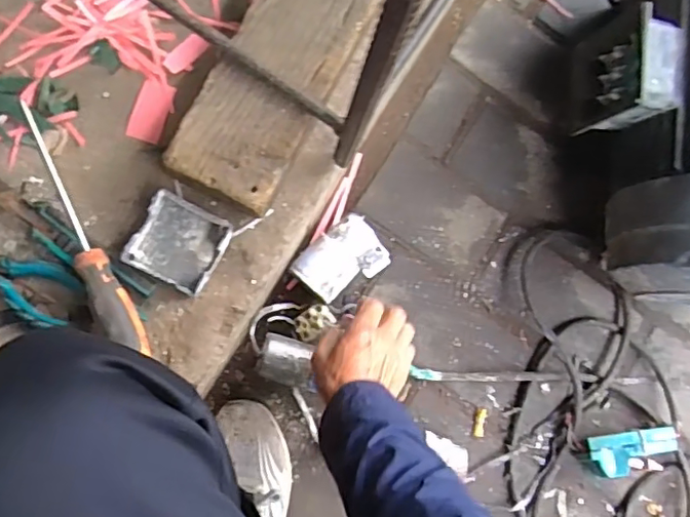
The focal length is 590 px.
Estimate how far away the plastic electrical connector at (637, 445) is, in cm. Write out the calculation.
Edges: (590, 460), (678, 445)
Actual size: about 11.2 cm
Apparent size = sqrt((678 - 590)^2 + (460 - 445)^2) = 89 px
Depth = focal length * actual size / apparent size = 590 * 11.2 / 89 = 74.2 cm
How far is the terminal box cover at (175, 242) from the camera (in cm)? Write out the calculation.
Edges: (142, 225), (217, 264)
Actual size: about 7.7 cm
Apparent size = sqrt((217 - 142)^2 + (264 - 225)^2) = 85 px
Depth = focal length * actual size / apparent size = 590 * 7.7 / 85 = 53.4 cm
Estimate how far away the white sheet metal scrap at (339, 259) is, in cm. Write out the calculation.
Edges: (303, 285), (374, 231)
Actual size: about 10.5 cm
Apparent size = sqrt((374 - 303)^2 + (285 - 231)^2) = 89 px
Depth = focal length * actual size / apparent size = 590 * 10.5 / 89 = 69.6 cm
